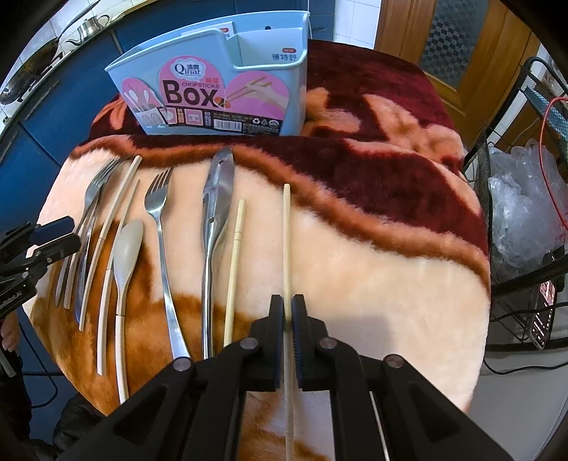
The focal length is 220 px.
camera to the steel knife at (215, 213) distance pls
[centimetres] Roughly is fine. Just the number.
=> 14
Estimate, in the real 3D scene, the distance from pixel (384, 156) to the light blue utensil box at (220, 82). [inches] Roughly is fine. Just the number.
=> 6
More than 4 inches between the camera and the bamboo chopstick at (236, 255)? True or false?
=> true
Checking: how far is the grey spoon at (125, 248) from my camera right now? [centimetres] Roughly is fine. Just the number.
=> 14
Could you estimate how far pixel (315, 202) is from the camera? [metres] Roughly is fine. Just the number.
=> 0.15
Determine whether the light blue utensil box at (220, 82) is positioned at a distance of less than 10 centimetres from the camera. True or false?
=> false
